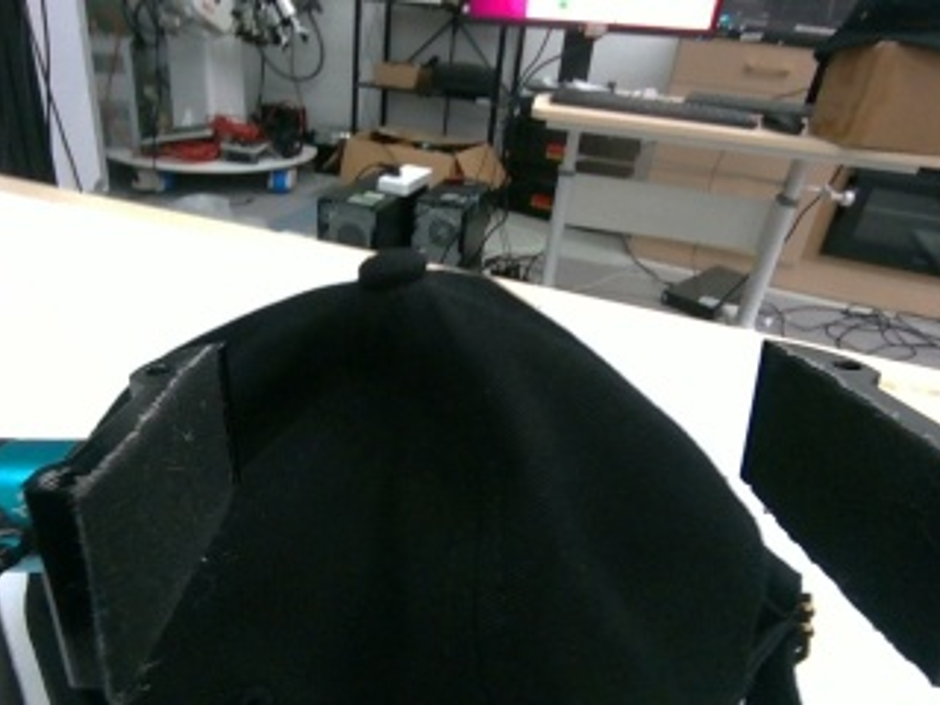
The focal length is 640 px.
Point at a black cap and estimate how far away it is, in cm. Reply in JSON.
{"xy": [486, 547], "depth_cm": 11.5}
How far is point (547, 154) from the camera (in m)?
2.80
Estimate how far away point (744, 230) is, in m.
1.79
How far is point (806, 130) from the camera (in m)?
1.37
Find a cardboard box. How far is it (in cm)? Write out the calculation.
Pixel: (909, 98)
Opposite edges: (908, 150), (919, 50)
Size in pixels = √((919 − 908)² + (150 − 50)²) = 101 px
Actual size ≈ 17.4 cm
Depth = focal length × actual size / size in pixels = 640 × 17.4 / 101 = 110.3 cm
